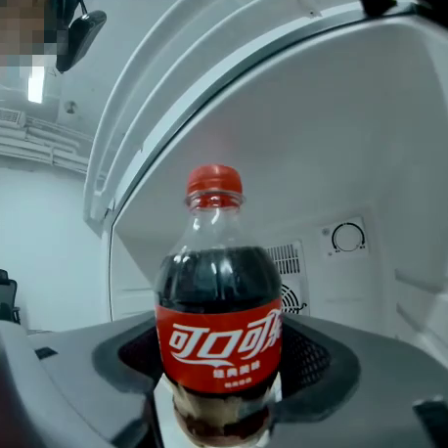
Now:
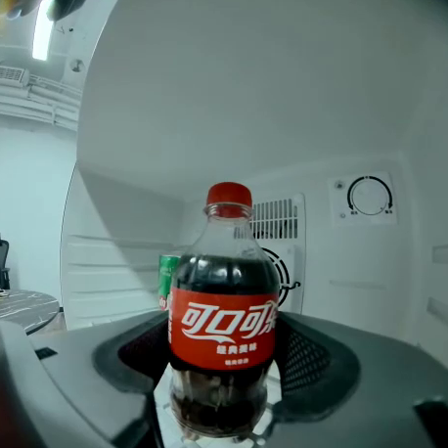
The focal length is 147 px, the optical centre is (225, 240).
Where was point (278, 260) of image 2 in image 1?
[288, 291]
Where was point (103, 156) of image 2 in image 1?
[144, 225]
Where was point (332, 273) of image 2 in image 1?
[327, 294]
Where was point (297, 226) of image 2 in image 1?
[299, 263]
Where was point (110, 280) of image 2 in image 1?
hidden
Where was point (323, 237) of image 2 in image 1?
[318, 270]
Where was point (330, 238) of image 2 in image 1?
[322, 270]
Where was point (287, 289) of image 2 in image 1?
[297, 310]
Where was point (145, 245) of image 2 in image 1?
hidden
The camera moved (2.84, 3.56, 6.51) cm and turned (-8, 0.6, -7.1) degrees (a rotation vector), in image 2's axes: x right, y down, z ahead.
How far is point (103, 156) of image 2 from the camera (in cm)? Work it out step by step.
In image 1: (144, 225)
Lens distortion: too large to triangulate
Depth by eye ≈ 13.4 cm
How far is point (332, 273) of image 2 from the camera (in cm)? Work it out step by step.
In image 1: (327, 294)
Lens distortion: too large to triangulate
Depth by eye ≈ 12.9 cm
